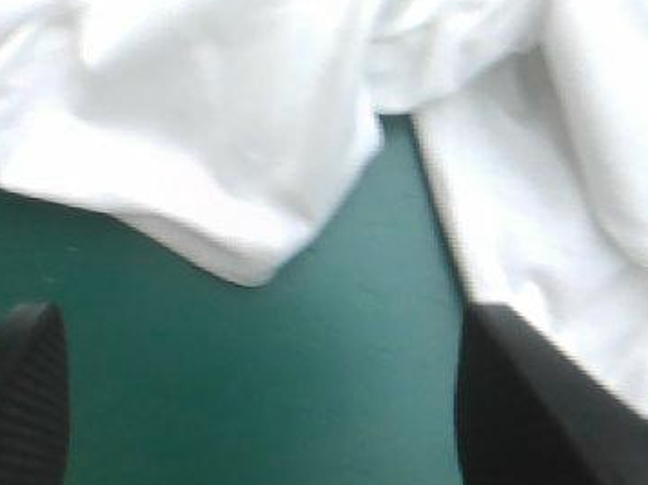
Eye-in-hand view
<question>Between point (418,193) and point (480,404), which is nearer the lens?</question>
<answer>point (480,404)</answer>
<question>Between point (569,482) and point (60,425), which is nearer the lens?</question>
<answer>point (569,482)</answer>
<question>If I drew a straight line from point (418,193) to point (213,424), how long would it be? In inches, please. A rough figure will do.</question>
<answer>roughly 4 inches</answer>
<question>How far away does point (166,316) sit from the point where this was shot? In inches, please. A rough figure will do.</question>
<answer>roughly 13 inches</answer>
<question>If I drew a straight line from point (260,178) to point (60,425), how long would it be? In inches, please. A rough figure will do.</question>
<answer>roughly 9 inches</answer>
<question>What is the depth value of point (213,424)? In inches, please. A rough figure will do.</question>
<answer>roughly 13 inches</answer>
